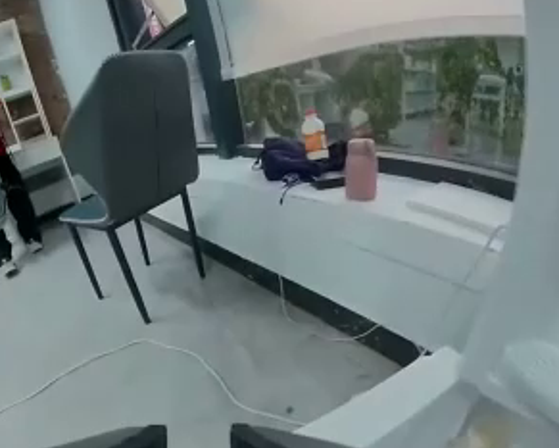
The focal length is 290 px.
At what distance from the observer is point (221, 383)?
67.4cm

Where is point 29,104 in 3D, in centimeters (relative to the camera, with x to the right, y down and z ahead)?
(-212.2, -121.4, 198.4)

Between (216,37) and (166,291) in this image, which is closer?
(166,291)

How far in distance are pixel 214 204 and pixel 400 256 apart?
28.09 inches

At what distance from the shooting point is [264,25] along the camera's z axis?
3.564 feet

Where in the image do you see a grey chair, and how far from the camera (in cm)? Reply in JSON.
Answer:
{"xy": [131, 145], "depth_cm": 67.7}

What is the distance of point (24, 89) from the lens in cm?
188.0

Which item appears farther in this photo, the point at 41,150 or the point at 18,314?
the point at 41,150

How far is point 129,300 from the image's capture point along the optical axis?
40.64 inches

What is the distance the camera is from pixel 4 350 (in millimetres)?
732

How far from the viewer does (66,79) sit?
2.097 meters

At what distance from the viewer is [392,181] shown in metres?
0.842

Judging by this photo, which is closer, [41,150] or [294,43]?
[294,43]

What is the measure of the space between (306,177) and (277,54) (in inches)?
21.87

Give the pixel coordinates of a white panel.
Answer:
(398, 398)

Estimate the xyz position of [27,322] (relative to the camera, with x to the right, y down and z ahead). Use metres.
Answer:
(-1.076, 0.394, 0.902)

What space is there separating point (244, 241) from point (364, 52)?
72.9cm

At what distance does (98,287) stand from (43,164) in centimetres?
167.9

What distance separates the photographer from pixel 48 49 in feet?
6.836
